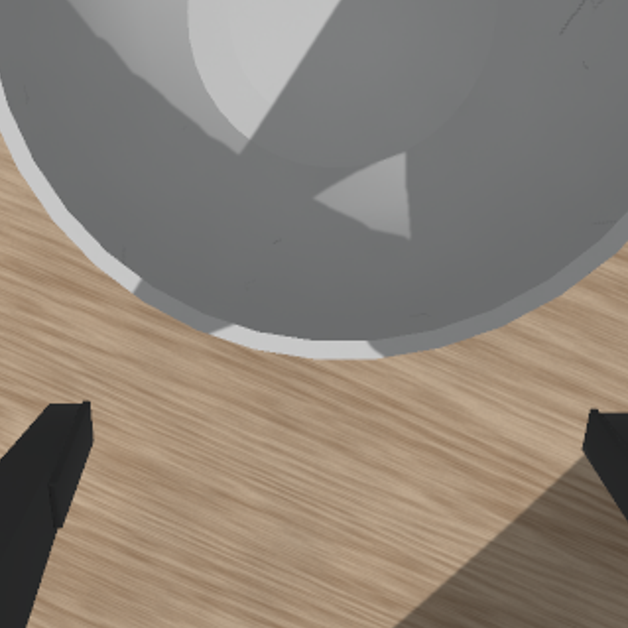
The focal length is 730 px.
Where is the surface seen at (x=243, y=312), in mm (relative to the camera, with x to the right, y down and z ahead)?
(-12, 0, 119)

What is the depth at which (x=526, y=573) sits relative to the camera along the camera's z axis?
175 millimetres

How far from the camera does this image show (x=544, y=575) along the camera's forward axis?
0.17m

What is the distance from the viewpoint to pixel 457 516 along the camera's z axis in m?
0.17

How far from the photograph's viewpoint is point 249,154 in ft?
0.47

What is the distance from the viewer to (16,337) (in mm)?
164

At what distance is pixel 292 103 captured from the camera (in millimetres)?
142

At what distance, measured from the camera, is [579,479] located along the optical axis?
6.60 inches

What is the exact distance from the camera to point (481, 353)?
0.16 m

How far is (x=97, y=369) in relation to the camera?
6.51 inches
